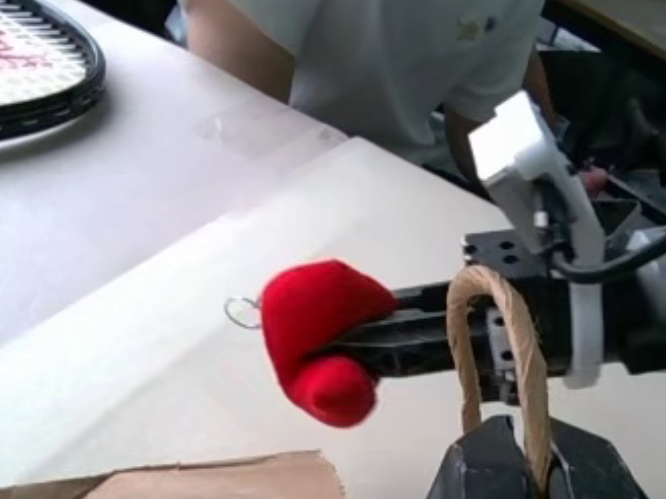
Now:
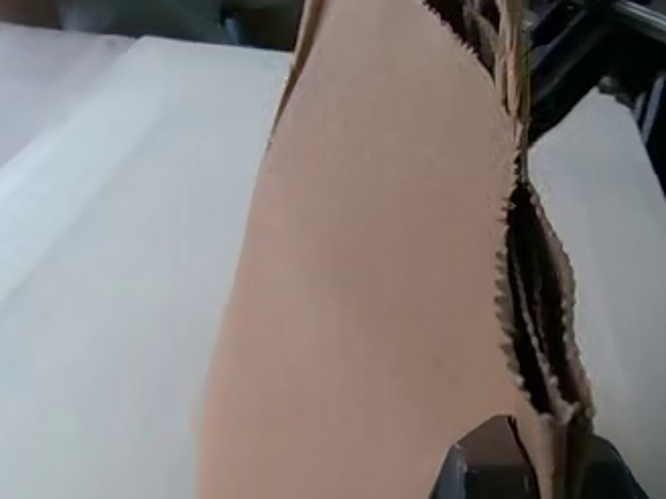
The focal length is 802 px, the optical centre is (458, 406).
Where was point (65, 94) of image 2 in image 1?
[267, 176]
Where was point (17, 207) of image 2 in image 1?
[181, 287]
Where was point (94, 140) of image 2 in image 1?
[275, 237]
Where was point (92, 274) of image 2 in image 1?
[221, 389]
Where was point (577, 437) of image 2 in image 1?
on the gripper
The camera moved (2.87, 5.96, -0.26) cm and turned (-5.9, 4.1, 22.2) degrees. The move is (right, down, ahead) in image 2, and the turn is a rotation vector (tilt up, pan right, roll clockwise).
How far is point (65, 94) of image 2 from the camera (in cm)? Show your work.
Same point in image 1: (267, 176)
Lens distortion: too large to triangulate
Estimated depth ≈ 48.4 cm
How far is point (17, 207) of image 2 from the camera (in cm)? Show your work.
Same point in image 1: (181, 287)
Lens distortion: too large to triangulate
Estimated depth ≈ 37.8 cm
